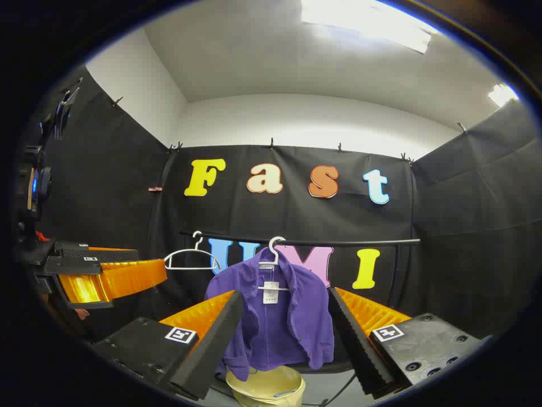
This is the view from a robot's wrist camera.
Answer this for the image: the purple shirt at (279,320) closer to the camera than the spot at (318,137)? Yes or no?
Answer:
yes
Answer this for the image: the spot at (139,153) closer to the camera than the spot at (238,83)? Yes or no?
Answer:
yes
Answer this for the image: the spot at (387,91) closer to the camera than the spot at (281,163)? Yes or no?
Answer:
no
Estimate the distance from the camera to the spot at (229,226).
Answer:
104.0 centimetres
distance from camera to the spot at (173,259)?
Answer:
99.3 centimetres
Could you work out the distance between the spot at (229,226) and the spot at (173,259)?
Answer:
45.8 centimetres
